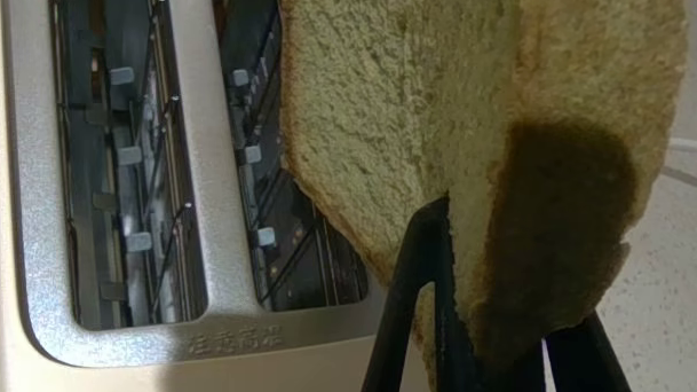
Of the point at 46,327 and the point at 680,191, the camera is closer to the point at 46,327.
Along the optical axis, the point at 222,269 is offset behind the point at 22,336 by 29 mm.
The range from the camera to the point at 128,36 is 257 mm.
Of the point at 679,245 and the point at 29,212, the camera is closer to the point at 29,212.
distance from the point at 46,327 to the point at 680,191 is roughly 417 mm
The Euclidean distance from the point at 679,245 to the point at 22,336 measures 400 mm.
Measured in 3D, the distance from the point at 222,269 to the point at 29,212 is 43 mm.
